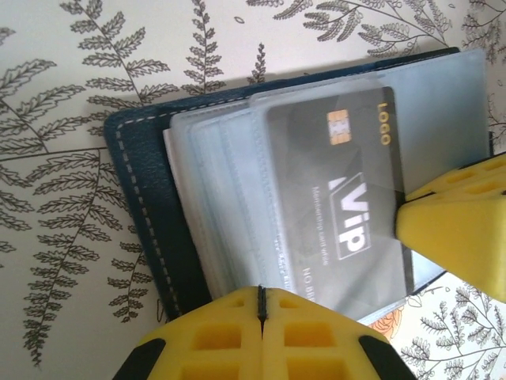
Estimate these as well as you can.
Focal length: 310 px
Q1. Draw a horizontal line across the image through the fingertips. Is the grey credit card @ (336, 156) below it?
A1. no

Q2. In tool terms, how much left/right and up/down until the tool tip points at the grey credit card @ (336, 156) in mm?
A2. right 26 mm and up 36 mm

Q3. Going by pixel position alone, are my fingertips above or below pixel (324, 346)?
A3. above

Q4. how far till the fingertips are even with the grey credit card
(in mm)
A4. around 31 mm

